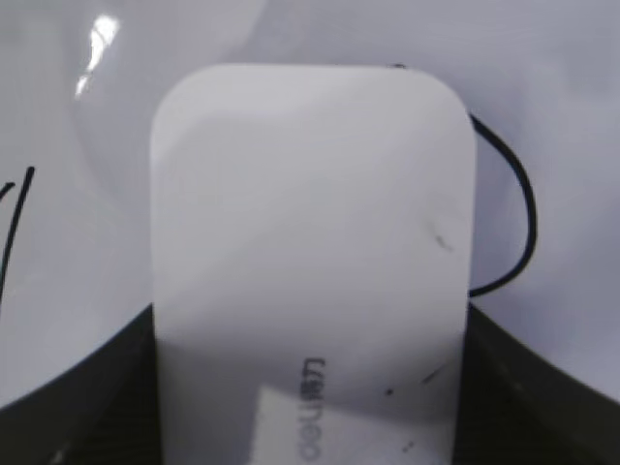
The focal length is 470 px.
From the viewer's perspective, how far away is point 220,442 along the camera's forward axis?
0.095 metres

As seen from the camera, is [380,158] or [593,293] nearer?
[380,158]

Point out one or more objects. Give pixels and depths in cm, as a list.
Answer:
- curved black stroke [532, 218]: 12.3 cm
- eraser [310, 241]: 8.8 cm

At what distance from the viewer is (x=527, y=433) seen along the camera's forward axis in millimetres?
67

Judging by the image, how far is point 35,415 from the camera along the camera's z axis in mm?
67

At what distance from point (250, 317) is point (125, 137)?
0.218 ft

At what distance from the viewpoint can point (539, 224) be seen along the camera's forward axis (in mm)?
123

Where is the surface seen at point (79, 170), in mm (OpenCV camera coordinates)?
(-63, -12, 130)

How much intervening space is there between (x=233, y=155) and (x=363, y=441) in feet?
0.201

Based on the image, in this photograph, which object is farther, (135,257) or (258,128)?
(135,257)

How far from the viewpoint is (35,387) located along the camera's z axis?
14.7 cm

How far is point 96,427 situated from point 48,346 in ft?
0.305

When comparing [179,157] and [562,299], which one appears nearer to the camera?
[179,157]

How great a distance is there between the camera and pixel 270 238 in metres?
0.088

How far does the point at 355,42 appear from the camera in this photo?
4.64 inches

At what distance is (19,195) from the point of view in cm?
13.3

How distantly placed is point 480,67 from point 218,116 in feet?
0.223

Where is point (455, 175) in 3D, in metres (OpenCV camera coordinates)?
(0.026, -0.007, 0.087)
